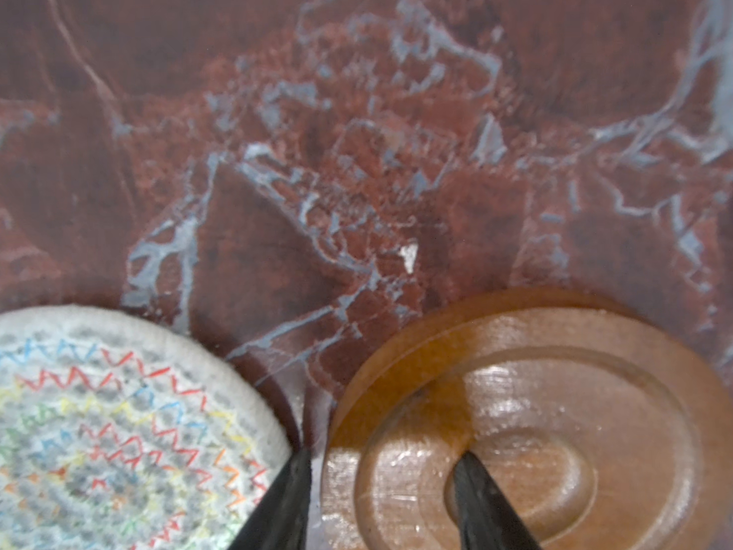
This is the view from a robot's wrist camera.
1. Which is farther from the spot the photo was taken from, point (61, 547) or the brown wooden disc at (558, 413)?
Point (61, 547), by depth.
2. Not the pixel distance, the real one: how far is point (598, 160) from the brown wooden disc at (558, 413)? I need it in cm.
approx 5.7 centimeters
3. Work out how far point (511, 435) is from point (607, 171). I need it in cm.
The distance is about 6.4 centimeters.
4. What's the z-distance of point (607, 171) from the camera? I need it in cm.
The camera is 7.2 centimeters from point (607, 171).
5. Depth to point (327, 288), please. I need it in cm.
Its depth is about 8.4 centimeters.
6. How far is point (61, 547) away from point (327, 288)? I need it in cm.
12.0 centimeters or so.
